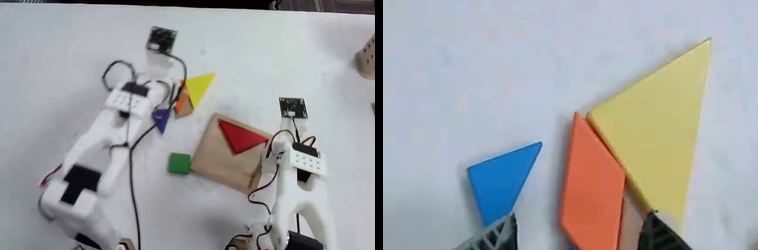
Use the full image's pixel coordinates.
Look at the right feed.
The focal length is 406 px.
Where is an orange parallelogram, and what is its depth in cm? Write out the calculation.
Location: (594, 199)
Endpoints: (562, 198), (622, 205)
Span in the image = sqrt((622 - 562)**2 + (205 - 198)**2) = 60 px
Real span ~ 2.5 cm
Depth = focal length * real span / span in the image = 406 * 2.5 / 60 = 16.9 cm
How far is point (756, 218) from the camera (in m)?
0.18
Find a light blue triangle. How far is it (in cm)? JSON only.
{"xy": [500, 179], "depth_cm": 16.8}
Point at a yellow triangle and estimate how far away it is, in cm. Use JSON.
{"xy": [658, 126], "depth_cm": 17.3}
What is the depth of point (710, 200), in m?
0.18
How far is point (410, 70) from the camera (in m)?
0.19
